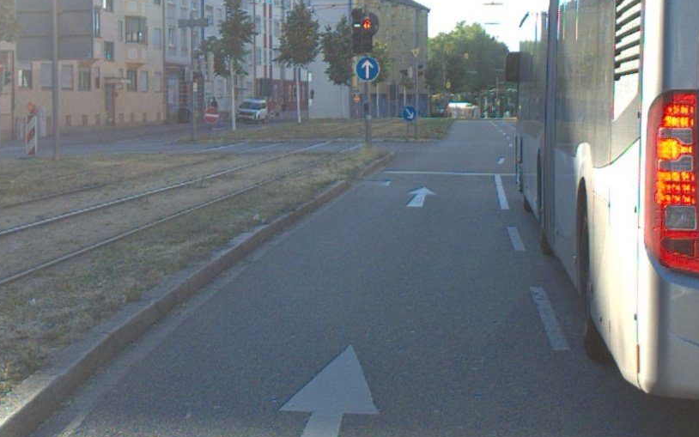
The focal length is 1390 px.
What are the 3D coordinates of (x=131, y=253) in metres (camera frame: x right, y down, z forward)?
(-2.12, 0.33, 13.46)

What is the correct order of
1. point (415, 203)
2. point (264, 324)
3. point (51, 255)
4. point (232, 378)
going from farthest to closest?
point (415, 203) → point (51, 255) → point (264, 324) → point (232, 378)

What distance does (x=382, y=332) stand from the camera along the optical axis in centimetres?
951

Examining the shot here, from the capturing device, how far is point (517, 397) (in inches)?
297

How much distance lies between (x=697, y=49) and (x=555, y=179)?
7435 millimetres

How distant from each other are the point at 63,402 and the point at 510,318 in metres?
4.06

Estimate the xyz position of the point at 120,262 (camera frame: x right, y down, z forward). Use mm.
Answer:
(-2031, 373, 12316)

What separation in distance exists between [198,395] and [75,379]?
657 millimetres

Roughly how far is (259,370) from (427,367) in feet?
3.24

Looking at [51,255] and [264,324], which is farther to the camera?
[51,255]

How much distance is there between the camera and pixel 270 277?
12.2m

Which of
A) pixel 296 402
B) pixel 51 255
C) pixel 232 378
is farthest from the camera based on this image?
pixel 51 255

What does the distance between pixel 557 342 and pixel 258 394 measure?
244cm

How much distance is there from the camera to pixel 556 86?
12468 mm

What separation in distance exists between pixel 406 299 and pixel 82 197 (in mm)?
12947

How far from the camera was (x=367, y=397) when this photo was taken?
24.1 feet

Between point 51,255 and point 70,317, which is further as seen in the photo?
point 51,255

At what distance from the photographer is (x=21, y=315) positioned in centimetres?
939

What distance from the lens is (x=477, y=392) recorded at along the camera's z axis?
24.8ft

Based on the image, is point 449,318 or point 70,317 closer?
point 70,317

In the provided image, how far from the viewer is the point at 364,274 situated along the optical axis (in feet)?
40.9

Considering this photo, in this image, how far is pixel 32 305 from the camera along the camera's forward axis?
990 cm

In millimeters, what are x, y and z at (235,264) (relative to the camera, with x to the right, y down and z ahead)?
(-1070, 400, 13006)
